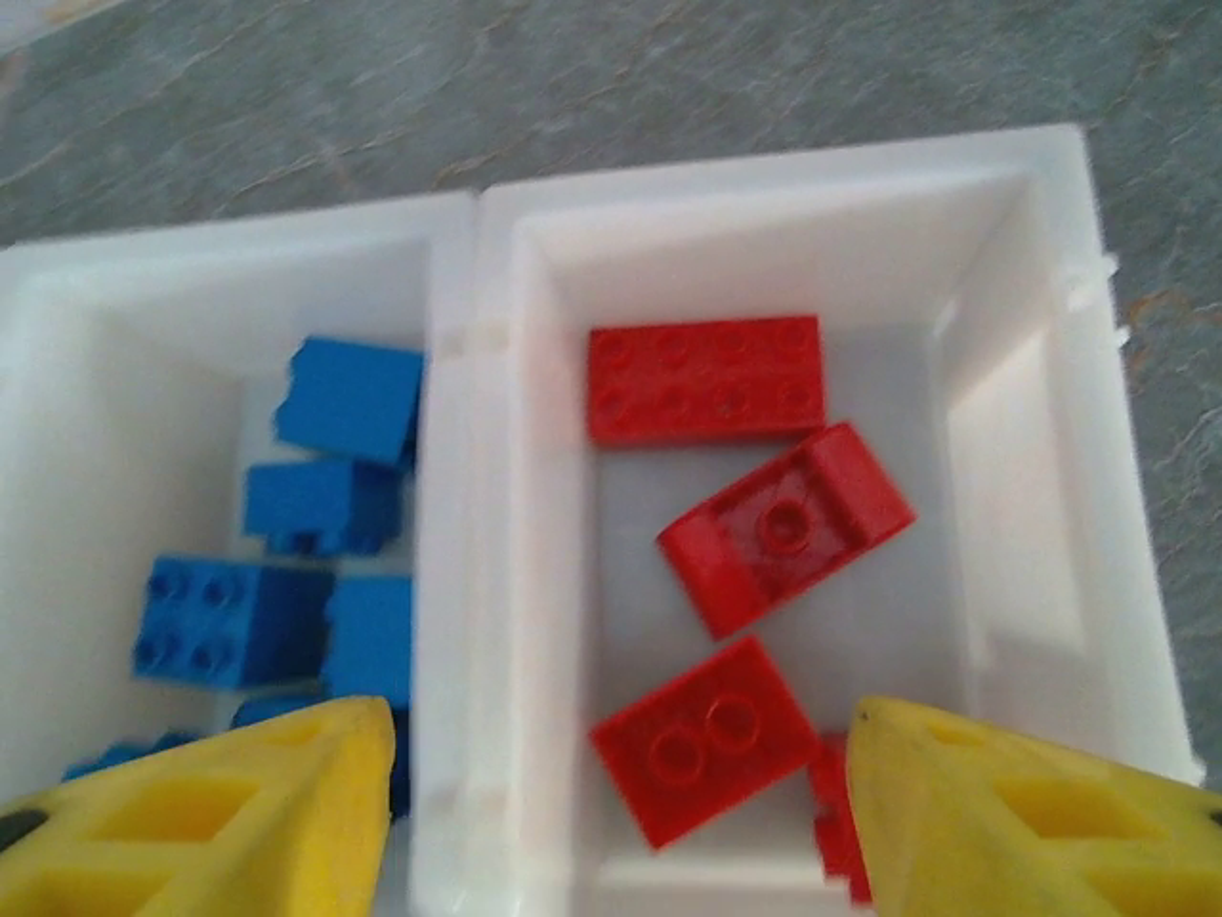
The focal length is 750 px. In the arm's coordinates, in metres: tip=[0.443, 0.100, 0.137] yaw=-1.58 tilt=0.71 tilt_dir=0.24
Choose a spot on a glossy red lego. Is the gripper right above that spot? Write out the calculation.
Glossy red lego: at (821, 505)
Where the gripper would land: (699, 683)
Offset right in the picture: about 0.033 m
Offset up in the picture: about 0.044 m
Picture right, in the arm's axes = (cos(yaw), sin(yaw)) = (cos(-1.58), sin(-1.58)) = (-0.009, -1.000)
Picture up, in the arm's axes = (-sin(yaw), cos(yaw)) = (1.000, -0.009)
Move = offset right * picture right + offset up * picture up = 0.033 * (-0.009, -1.000) + 0.044 * (1.000, -0.009) = (0.044, -0.033) m
Goal = tip + move = (0.443, 0.100) + (0.044, -0.033) = (0.487, 0.067) m
Distance to move = sqrt(0.044^2 + (-0.033)^2) = 0.055 m
Lined up (within 0.02 m)? 0.055 >= 0.02, so no
